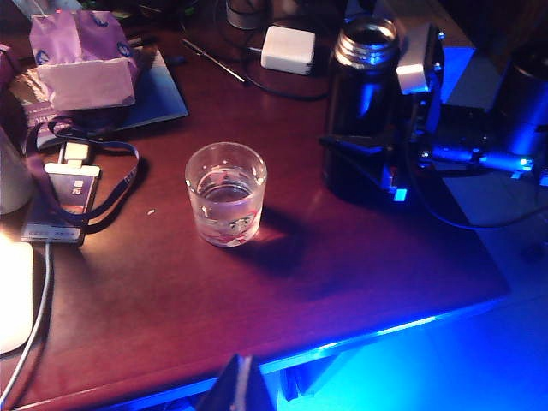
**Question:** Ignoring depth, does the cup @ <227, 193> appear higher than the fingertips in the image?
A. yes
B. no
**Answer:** A. yes

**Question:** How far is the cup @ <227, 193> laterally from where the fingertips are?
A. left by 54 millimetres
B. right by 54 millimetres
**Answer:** A. left by 54 millimetres

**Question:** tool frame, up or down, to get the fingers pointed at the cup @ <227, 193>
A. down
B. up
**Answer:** A. down

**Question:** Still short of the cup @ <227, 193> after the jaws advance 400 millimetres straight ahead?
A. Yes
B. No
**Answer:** B. No

